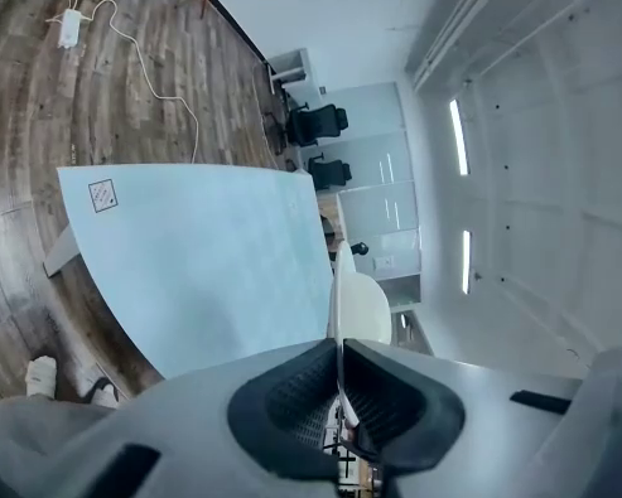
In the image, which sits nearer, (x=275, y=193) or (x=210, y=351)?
(x=210, y=351)

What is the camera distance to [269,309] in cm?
45.3

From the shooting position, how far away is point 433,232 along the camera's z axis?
3569mm

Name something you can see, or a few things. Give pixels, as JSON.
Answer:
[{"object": "plate", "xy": [357, 303]}]

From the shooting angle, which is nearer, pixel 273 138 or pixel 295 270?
pixel 295 270

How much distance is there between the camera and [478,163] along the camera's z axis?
244.3cm

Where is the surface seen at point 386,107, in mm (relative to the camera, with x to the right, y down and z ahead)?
(1407, -2807, 3033)

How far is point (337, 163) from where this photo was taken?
3244 mm

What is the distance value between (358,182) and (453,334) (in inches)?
152.68

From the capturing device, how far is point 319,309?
35.06 inches

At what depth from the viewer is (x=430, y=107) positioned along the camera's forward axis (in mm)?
2751

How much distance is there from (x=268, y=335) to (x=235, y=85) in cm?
239.2

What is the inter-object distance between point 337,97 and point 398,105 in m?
1.215

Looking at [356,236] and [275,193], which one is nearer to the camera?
[275,193]

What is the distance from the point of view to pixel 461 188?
3062mm

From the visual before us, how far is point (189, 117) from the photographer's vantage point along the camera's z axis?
1107 millimetres

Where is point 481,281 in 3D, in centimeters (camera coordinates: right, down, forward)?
(349.9, 70.4, 299.6)

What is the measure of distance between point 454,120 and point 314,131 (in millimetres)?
2105
